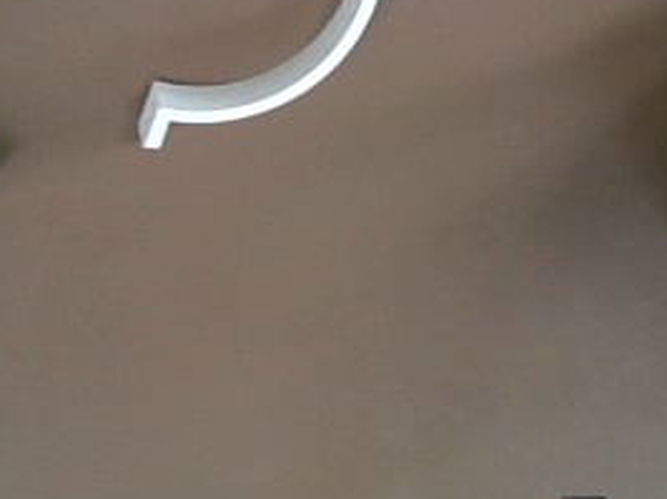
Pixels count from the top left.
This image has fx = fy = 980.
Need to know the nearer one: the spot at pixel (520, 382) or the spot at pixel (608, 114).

The spot at pixel (608, 114), I think.

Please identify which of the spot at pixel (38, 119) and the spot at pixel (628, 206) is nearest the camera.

It's the spot at pixel (38, 119).

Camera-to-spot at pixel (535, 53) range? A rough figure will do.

0.50 metres or so.

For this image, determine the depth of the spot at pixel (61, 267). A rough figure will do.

Maybe 0.50 metres.

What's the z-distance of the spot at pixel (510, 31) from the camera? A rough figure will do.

Roughly 0.49 metres.

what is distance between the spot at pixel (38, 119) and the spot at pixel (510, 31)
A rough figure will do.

About 0.24 metres.

